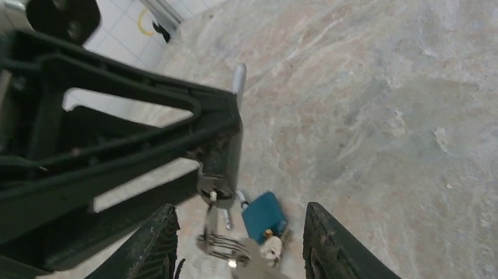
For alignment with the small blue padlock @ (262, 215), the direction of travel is right.
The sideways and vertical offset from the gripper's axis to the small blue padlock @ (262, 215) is 2.2 cm right and 14.3 cm down.
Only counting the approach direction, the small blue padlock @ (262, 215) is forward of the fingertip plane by 14.6 cm.
